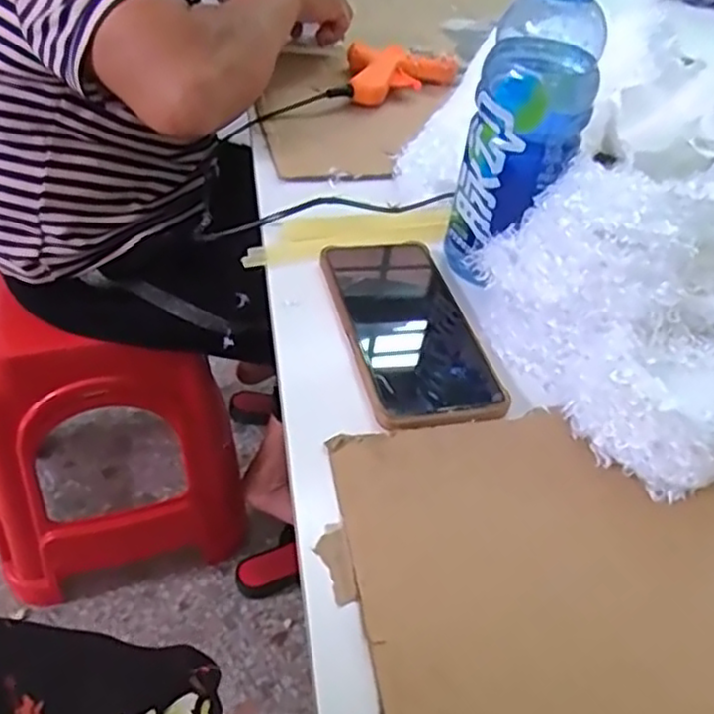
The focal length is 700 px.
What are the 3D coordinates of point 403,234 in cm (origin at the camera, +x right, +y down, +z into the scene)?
(3.5, -9.1, 52.3)

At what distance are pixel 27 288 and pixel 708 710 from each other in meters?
0.78

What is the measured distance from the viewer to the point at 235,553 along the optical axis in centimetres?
119.8

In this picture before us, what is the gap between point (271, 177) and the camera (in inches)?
23.31

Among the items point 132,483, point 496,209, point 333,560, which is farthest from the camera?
point 132,483

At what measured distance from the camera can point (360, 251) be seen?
1.688 ft

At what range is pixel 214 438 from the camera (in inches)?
41.17

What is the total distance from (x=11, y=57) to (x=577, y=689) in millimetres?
697

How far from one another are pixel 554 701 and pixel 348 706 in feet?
0.27

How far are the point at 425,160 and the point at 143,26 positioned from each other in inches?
9.63

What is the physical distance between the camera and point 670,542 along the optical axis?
34.8 cm

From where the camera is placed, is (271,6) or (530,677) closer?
(530,677)

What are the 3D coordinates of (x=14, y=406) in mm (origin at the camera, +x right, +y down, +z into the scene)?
(-437, 64, 894)

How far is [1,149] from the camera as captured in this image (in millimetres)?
736

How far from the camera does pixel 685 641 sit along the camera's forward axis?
310 mm

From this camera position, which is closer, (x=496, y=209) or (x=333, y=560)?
(x=333, y=560)

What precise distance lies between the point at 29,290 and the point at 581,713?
2.459 feet

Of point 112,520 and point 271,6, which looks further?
point 112,520

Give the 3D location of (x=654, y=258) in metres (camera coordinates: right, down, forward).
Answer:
(0.167, -0.055, 0.395)

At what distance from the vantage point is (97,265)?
0.79 m

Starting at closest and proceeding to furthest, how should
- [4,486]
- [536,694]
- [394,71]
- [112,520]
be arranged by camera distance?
[536,694], [394,71], [4,486], [112,520]

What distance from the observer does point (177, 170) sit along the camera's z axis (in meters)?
0.83

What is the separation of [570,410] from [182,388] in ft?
2.16
